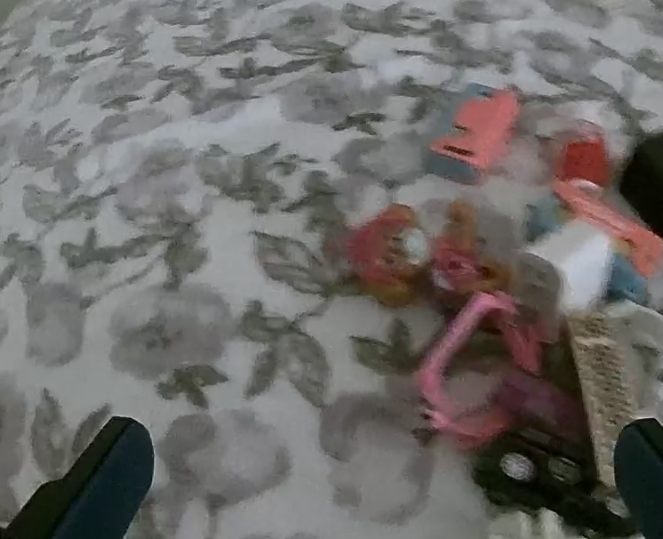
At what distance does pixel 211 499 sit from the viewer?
22.8cm

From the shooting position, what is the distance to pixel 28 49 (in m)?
0.527

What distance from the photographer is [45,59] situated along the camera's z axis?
499 millimetres

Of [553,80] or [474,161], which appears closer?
[474,161]

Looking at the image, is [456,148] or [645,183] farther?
[456,148]

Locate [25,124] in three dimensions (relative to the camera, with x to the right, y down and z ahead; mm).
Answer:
(-283, -131, 433)

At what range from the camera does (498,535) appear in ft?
0.599

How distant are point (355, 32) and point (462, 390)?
0.981ft

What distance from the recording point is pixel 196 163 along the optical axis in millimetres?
346

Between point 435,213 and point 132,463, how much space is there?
0.745 ft

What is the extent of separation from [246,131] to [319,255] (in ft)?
0.375

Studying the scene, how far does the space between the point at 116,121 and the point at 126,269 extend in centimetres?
15.3

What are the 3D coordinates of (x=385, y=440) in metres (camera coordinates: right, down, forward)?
(0.023, 0.075, 0.231)

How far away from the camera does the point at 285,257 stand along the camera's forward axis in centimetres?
29.5

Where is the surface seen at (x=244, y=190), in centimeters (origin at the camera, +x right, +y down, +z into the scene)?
(-5.3, -4.8, 32.8)

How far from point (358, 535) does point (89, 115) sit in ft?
1.247

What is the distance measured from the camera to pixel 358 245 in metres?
0.257

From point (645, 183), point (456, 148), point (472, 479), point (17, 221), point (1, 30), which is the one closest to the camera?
point (472, 479)

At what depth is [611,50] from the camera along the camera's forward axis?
34.9cm

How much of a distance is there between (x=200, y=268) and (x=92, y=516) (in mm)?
225

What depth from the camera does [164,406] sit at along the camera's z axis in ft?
0.847

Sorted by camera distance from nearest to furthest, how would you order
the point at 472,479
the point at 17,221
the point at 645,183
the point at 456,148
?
the point at 472,479
the point at 645,183
the point at 456,148
the point at 17,221

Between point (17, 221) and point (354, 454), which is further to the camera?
point (17, 221)
